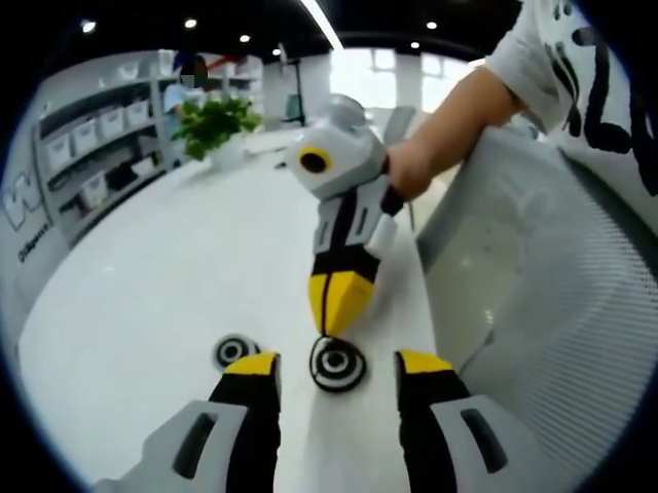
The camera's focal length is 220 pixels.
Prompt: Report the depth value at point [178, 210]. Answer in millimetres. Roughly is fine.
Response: 458 millimeters

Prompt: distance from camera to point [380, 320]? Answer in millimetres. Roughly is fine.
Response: 199 millimeters

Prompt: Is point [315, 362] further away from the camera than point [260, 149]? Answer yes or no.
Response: No

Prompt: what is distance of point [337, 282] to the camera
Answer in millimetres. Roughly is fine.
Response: 155 millimeters

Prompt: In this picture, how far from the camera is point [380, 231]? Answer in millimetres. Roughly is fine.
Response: 156 millimeters

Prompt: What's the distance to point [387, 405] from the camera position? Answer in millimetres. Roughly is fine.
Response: 134 millimeters

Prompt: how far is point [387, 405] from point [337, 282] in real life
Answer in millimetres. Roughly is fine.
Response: 104 millimeters

